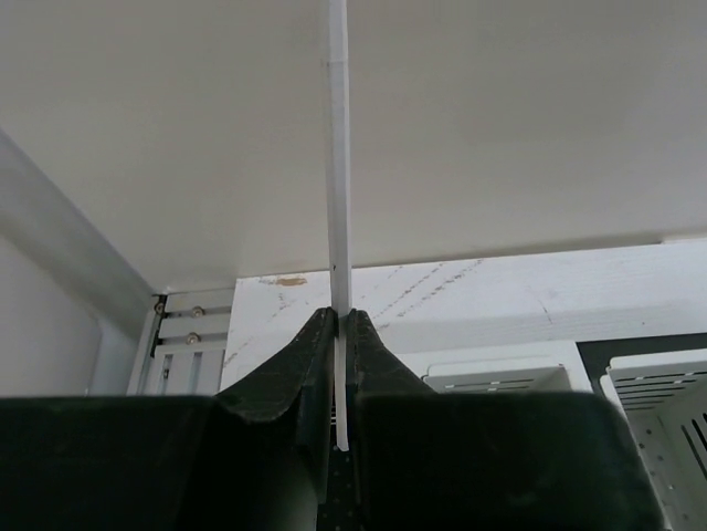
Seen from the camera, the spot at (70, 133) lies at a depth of 286 mm.
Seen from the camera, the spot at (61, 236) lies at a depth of 416 mm.
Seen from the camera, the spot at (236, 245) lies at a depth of 397 mm.
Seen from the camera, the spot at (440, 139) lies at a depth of 308 mm.
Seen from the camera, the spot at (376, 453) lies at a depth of 31 mm.
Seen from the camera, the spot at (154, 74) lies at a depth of 254 mm.
